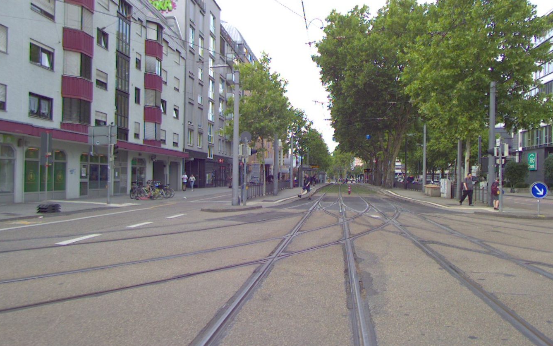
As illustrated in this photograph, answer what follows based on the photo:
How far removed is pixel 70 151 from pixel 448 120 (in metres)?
24.3

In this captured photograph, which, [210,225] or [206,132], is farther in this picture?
[206,132]

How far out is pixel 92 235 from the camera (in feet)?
29.9

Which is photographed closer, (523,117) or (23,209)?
(23,209)

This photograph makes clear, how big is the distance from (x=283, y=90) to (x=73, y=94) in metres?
13.6

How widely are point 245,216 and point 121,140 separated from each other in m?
18.4

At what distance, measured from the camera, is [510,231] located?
11.3 meters

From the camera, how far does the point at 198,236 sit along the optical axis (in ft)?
30.7

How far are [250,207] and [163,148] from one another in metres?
20.9

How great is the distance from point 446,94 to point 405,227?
16352 mm

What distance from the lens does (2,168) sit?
20581mm

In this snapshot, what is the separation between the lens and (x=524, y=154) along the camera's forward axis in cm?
6858

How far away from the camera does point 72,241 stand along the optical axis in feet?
27.4

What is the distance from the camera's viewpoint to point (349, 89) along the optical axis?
1648 inches

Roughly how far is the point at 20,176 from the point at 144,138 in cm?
1419

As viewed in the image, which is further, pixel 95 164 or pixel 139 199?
pixel 95 164

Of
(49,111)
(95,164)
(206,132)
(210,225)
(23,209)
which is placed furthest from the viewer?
(206,132)

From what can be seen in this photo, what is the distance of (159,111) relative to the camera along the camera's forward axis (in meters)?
36.4

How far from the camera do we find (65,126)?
22.7m

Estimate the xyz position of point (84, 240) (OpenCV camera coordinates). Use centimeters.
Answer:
(-401, 136, 844)

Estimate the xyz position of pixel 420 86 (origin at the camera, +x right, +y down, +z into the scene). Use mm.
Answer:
(8972, -5202, 25543)

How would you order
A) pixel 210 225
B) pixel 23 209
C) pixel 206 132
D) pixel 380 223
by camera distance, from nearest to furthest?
pixel 210 225 → pixel 380 223 → pixel 23 209 → pixel 206 132

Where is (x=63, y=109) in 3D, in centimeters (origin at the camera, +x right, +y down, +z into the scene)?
(-1420, -402, 2678)
